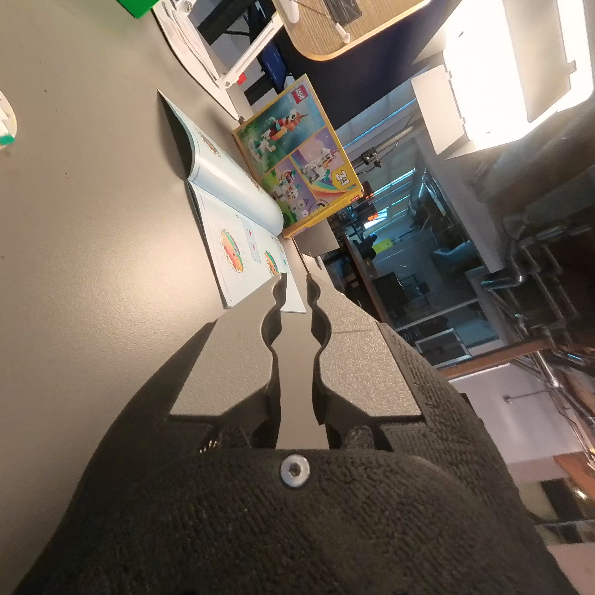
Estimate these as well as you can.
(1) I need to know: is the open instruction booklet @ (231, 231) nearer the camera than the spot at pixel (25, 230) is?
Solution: nope
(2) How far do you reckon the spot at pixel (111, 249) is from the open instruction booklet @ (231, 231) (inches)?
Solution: 5.2
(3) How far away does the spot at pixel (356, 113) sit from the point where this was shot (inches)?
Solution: 79.5
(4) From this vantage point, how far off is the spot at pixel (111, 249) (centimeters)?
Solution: 13.2
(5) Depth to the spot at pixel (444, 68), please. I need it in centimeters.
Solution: 56.2
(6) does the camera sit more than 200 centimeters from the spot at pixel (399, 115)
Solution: yep
